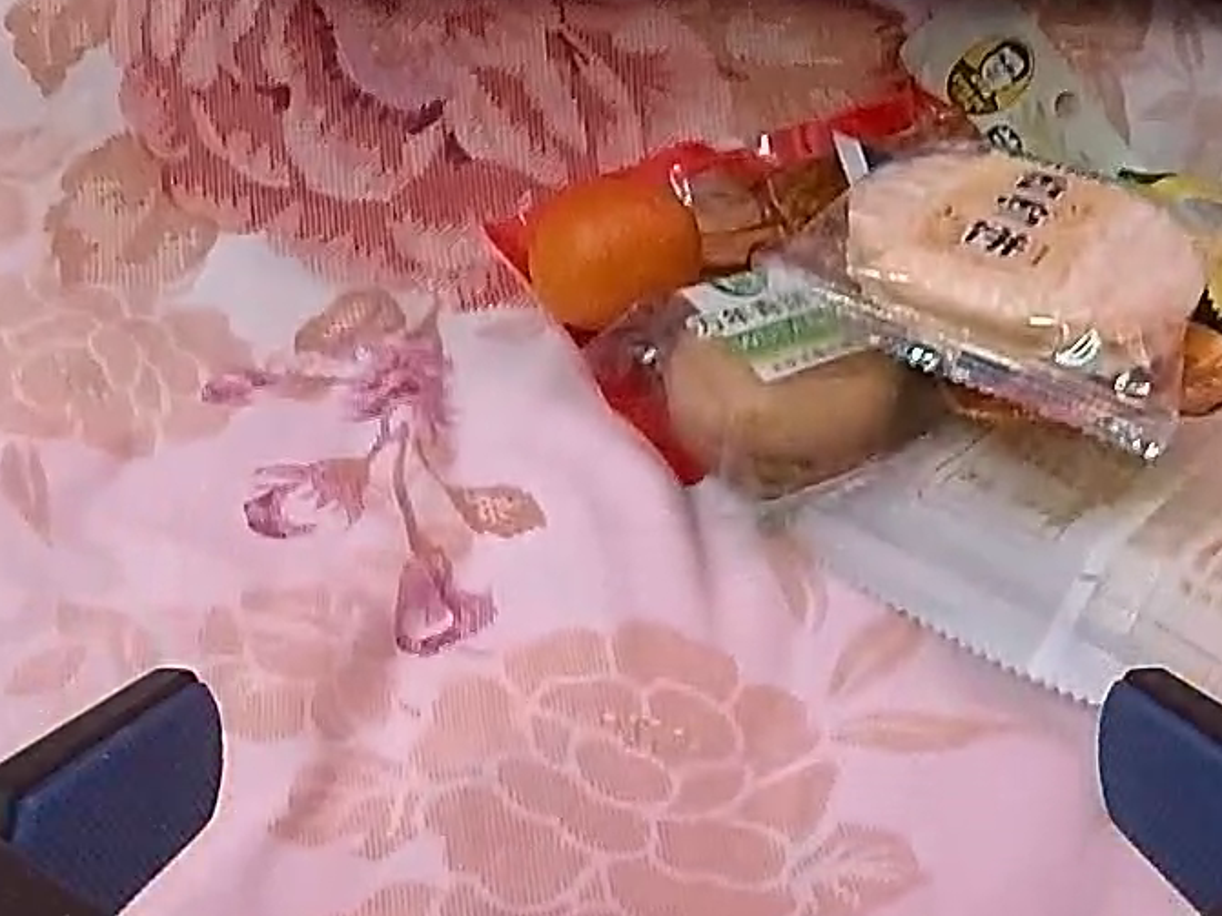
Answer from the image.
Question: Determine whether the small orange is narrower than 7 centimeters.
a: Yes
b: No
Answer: a

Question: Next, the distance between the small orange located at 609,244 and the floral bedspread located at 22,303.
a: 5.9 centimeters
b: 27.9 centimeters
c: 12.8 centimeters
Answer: c

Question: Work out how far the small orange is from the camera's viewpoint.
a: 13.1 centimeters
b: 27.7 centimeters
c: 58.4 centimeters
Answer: b

